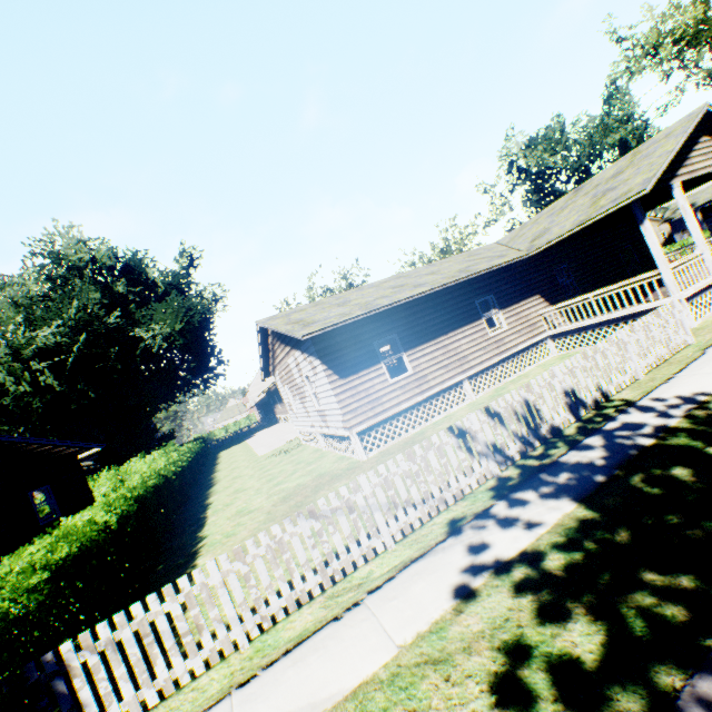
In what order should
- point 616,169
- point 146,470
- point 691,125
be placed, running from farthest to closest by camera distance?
point 146,470 → point 616,169 → point 691,125

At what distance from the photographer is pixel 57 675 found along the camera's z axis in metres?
4.26

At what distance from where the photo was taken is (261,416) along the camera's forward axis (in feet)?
218

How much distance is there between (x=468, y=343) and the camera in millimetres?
14211

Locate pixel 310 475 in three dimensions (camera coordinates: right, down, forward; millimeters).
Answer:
(-1639, 4351, 12953)

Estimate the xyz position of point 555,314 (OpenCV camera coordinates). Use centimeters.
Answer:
(904, -189, 1611)

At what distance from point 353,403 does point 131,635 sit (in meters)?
8.32

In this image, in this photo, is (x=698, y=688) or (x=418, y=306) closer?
(x=698, y=688)

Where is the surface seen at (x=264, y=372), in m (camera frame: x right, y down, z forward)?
(-5.43, 0.95, 21.06)

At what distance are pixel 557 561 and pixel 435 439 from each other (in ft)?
8.99

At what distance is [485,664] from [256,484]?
13.7 metres

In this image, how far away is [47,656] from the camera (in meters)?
4.26

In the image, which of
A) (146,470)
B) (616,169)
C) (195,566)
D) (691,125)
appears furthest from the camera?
(146,470)

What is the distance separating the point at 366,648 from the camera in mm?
3953

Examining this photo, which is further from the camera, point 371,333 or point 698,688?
point 371,333

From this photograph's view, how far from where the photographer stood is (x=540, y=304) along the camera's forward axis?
15.9 metres

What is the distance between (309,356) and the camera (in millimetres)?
12867

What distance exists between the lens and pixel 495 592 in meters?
3.95

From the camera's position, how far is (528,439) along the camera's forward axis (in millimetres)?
7227

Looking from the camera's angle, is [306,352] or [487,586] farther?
[306,352]

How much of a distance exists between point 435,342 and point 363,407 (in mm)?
3914

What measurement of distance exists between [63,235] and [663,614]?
5095 cm

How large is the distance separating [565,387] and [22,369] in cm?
4032
